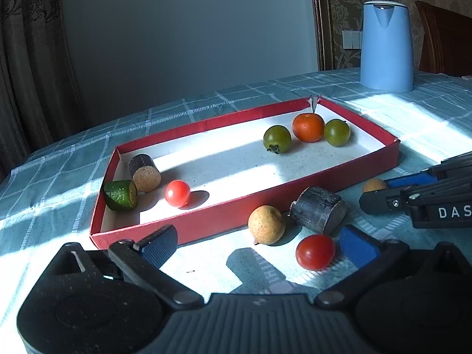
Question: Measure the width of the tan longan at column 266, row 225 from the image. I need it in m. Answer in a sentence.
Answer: The width of the tan longan at column 266, row 225 is 0.028 m.

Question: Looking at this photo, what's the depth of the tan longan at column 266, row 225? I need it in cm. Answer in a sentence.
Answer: From the viewpoint of this photo, the tan longan at column 266, row 225 is 18.0 cm away.

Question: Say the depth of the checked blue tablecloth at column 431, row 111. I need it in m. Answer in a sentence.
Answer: The checked blue tablecloth at column 431, row 111 sits 0.394 m from the camera.

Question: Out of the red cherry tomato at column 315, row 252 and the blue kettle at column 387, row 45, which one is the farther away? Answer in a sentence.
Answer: Of the red cherry tomato at column 315, row 252 and the blue kettle at column 387, row 45, the more distant from the viewpoint is the blue kettle.

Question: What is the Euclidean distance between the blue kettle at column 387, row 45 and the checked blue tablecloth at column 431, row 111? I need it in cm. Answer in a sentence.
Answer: Measured point to point, the blue kettle at column 387, row 45 and the checked blue tablecloth at column 431, row 111 are 21.2 cm apart.

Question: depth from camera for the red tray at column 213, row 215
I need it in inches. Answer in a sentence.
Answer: The distance between the lens and the red tray at column 213, row 215 is 7.4 in.

